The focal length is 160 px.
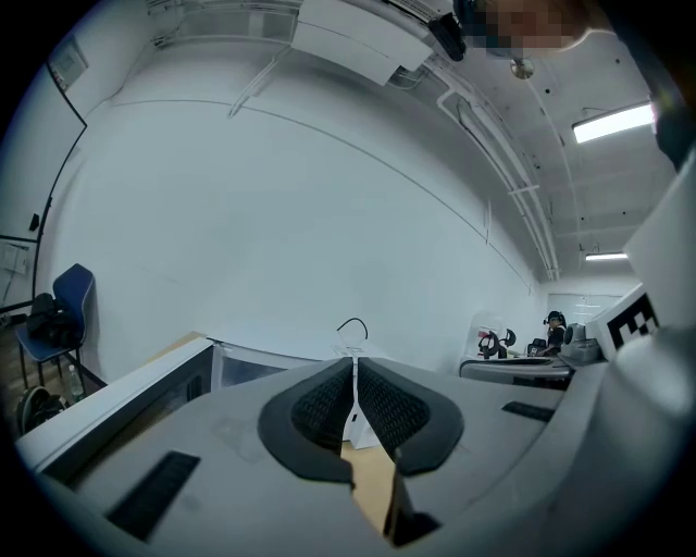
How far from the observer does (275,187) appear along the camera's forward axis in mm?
743

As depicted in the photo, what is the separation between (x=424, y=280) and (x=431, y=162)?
1093 millimetres

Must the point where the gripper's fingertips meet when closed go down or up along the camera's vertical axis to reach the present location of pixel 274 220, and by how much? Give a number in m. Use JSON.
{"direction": "up", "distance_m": 0.335}

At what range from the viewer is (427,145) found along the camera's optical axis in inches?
48.85

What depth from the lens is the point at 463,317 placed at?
4.445ft

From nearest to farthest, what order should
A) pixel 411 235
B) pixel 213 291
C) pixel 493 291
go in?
pixel 213 291 < pixel 411 235 < pixel 493 291

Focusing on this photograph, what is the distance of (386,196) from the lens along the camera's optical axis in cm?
101.5

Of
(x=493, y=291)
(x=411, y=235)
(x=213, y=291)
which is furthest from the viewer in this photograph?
(x=493, y=291)

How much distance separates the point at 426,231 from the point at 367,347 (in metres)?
1.044

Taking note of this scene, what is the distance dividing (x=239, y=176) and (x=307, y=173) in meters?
0.359

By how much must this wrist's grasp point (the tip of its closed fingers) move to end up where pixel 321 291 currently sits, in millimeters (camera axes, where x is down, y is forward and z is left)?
(18, 728, 161)

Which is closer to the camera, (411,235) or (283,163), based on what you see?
(283,163)

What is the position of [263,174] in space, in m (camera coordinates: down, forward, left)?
(-0.535, 0.715, 0.453)

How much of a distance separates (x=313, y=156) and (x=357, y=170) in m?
0.282

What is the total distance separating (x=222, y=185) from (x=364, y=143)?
0.940 m

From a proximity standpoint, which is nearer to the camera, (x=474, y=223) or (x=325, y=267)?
(x=325, y=267)

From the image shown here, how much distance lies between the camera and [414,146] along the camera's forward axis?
45.76 inches

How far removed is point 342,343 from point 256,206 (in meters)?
0.744

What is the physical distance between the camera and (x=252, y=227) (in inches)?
27.71

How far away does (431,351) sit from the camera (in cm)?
116.7

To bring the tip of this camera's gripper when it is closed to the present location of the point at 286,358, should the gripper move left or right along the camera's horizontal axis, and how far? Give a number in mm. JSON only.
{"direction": "left", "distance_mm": 123}

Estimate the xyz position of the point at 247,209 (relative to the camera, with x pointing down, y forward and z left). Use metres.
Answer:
(-0.331, 0.691, 0.504)

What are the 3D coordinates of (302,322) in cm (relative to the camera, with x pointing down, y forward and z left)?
(23.0, 79.6, 24.3)

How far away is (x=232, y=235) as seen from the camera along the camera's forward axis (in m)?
0.666

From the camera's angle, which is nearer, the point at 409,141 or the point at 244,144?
the point at 244,144

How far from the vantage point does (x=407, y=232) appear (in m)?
1.076

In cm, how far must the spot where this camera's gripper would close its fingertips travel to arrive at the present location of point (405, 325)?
105.0
